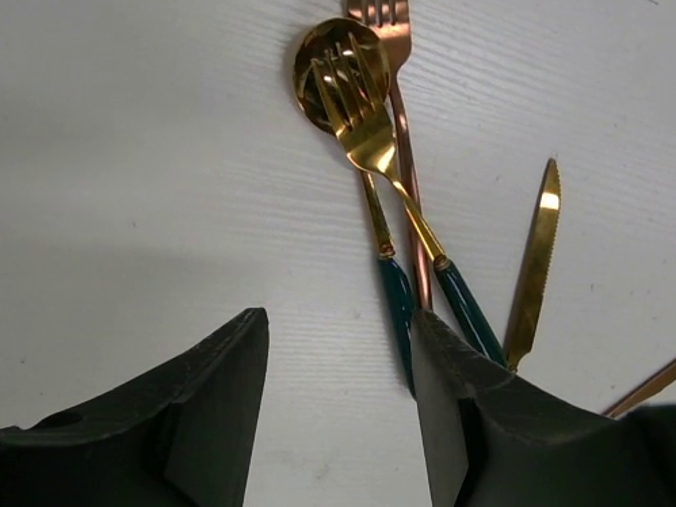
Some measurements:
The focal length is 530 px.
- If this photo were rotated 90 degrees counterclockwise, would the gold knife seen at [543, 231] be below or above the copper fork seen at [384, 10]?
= above
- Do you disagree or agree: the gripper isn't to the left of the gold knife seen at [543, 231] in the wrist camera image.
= disagree
